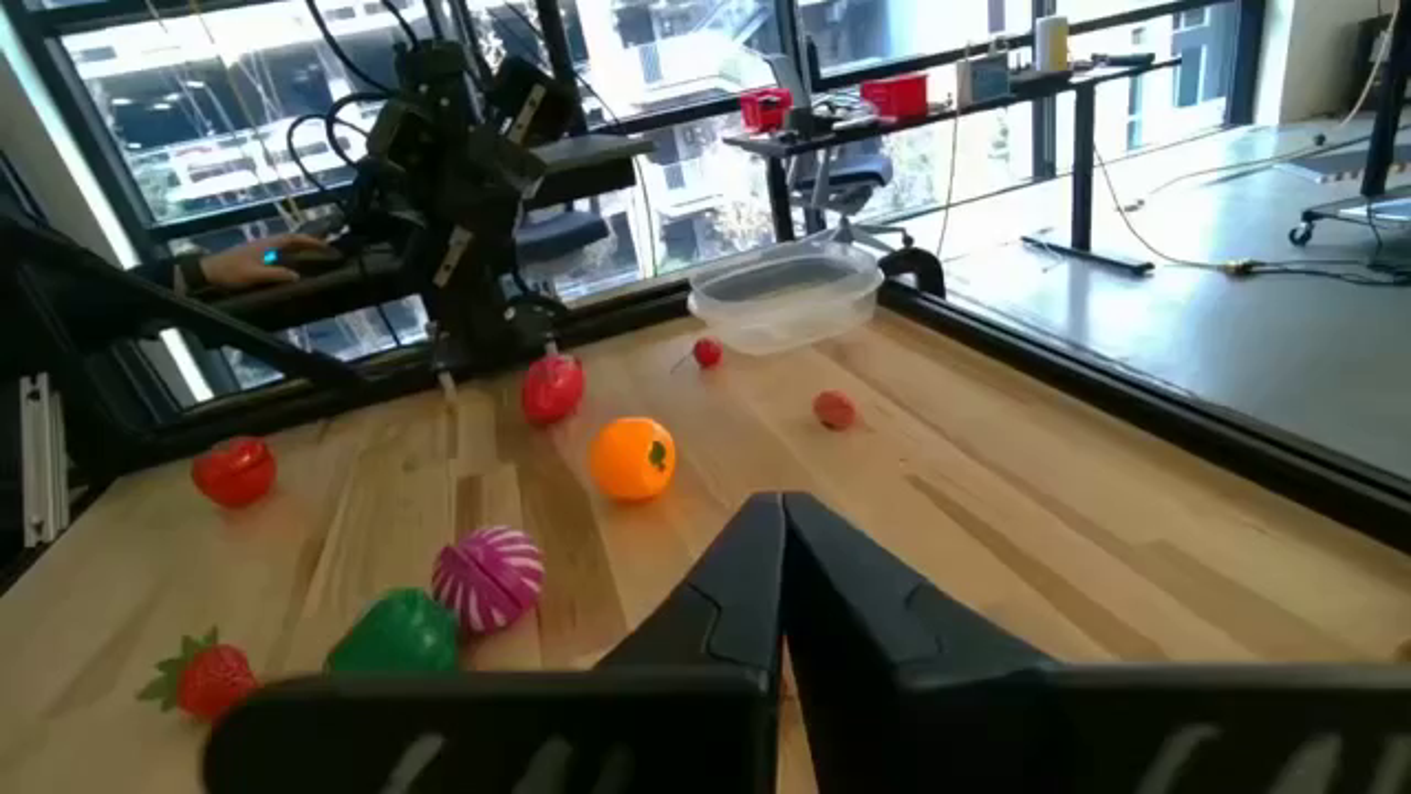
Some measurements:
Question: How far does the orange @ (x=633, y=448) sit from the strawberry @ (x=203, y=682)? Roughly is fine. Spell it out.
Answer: twenty-four centimetres

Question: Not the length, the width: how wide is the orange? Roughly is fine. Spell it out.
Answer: five centimetres

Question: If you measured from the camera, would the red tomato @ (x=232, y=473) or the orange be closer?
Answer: the orange

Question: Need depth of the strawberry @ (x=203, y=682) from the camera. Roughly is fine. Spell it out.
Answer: thirty-four centimetres

